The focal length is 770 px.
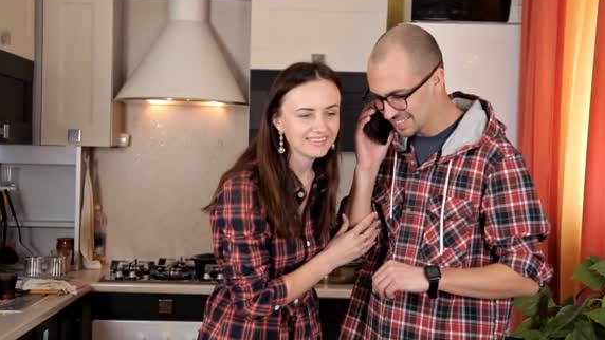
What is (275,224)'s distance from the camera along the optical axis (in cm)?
177

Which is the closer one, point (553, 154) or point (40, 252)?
point (553, 154)

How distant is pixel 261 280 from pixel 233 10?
8.20 ft

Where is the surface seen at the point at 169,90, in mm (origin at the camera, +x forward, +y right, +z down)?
(3553, -613, -369)

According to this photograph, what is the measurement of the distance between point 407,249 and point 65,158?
2506 mm

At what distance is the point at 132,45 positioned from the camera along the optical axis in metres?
3.97

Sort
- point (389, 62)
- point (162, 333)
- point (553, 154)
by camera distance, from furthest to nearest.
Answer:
point (162, 333) > point (553, 154) > point (389, 62)

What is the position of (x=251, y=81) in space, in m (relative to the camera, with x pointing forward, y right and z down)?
(3.55, -0.24, -0.41)

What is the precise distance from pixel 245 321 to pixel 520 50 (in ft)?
6.15

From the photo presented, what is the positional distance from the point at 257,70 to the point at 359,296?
5.99 ft

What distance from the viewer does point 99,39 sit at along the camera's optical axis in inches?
143

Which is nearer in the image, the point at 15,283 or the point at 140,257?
the point at 15,283

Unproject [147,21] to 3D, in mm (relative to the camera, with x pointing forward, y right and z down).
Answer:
(3972, -801, -768)

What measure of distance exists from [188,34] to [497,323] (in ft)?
7.86

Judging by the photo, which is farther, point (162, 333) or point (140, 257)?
point (140, 257)

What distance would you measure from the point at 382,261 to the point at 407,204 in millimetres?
176

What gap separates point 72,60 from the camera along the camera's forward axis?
3.61m

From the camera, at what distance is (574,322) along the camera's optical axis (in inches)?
80.7

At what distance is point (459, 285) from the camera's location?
1.60 meters

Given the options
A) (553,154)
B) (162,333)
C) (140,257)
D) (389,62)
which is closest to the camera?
(389,62)

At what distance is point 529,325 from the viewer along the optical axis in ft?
7.38

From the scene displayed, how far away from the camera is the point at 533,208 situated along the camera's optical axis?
161cm

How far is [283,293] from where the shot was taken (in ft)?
5.65
